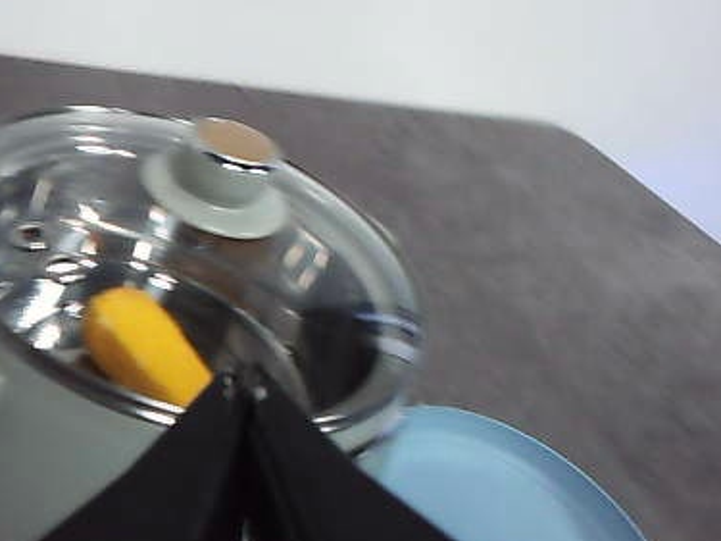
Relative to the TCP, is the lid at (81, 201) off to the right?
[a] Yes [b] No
[b]
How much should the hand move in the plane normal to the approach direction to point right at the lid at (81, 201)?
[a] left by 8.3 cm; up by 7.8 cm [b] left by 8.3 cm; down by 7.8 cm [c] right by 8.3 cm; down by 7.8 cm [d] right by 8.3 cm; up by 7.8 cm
[b]
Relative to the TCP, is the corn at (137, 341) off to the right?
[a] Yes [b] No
[b]
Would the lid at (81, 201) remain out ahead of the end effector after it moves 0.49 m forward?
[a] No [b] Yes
[a]
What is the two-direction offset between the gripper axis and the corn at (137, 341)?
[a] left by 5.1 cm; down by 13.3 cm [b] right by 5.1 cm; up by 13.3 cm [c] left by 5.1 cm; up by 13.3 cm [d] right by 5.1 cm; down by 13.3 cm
[a]
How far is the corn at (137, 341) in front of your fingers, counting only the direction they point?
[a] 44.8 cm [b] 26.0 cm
[b]
